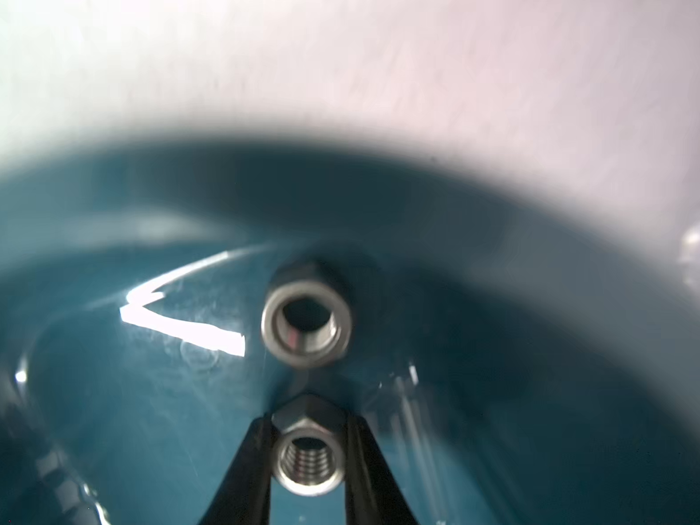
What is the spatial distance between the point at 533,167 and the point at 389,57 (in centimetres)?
4.5

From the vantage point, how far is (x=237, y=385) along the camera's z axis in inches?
3.47

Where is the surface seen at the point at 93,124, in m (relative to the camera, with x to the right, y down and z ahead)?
(-0.068, -0.034, 0.071)

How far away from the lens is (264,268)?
0.080 meters

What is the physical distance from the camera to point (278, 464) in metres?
0.083

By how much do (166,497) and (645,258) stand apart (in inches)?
6.42

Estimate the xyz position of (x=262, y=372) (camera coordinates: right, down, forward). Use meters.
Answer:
(-0.027, 0.031, 0.087)

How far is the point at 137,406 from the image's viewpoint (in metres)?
0.087

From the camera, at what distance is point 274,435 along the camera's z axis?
3.31 inches

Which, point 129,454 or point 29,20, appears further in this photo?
point 129,454

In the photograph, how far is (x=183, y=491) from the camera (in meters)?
0.096

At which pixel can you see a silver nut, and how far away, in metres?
(309,467), 0.086 metres

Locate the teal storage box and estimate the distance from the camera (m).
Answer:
(79, 367), 0.081 m

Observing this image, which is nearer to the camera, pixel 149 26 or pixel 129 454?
pixel 149 26

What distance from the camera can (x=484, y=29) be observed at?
0.246 feet

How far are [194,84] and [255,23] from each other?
0.020 m

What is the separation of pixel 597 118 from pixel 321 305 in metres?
0.081

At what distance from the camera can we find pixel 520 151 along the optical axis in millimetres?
82
